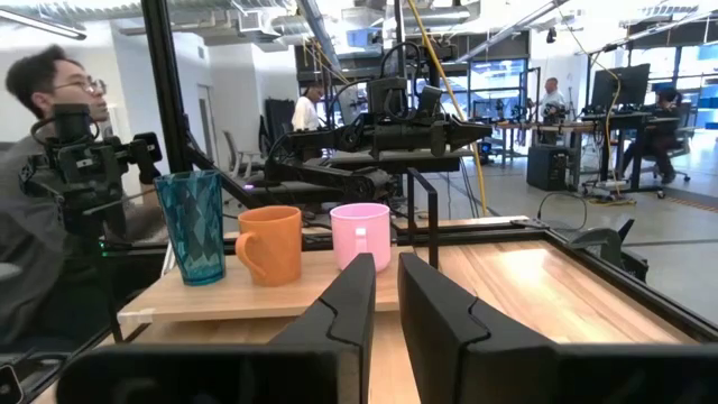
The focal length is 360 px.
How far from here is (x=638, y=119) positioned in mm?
3557

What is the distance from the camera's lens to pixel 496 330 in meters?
0.062

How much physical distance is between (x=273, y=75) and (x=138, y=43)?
70.18 inches

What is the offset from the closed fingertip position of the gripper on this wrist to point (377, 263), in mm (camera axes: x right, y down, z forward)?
(20, 63, 397)

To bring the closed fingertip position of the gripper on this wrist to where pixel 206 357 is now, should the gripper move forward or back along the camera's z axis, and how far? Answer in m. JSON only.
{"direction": "back", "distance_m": 0.076}

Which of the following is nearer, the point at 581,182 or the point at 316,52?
the point at 581,182

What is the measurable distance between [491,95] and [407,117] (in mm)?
5339

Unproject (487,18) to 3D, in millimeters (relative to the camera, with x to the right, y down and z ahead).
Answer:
(1873, -2647, 5141)

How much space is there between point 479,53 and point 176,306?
5.833 metres

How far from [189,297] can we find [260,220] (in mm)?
139

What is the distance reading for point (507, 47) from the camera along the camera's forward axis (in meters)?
5.289

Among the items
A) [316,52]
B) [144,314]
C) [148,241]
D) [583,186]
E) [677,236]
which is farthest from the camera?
[316,52]

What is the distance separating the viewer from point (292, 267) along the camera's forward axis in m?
0.513

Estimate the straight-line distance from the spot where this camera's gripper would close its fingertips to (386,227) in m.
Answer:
0.403

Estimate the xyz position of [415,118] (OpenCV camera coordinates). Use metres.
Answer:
(0.107, -0.155, 0.653)

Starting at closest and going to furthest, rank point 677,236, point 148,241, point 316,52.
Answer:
point 148,241 < point 677,236 < point 316,52

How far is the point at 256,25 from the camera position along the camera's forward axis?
475.8 centimetres

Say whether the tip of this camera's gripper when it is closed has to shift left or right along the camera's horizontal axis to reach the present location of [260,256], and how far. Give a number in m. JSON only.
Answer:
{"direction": "left", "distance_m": 0.137}

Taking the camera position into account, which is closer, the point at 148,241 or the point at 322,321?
the point at 322,321

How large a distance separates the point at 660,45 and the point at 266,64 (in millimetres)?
5502

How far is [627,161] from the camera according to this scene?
384.4 cm

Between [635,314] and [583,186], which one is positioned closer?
[635,314]

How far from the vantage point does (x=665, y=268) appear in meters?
2.338

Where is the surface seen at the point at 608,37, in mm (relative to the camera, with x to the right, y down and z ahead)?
(3507, -2316, 4994)

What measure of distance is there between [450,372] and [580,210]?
4058 mm

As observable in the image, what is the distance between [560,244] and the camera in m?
0.678

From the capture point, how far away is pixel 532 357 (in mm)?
42
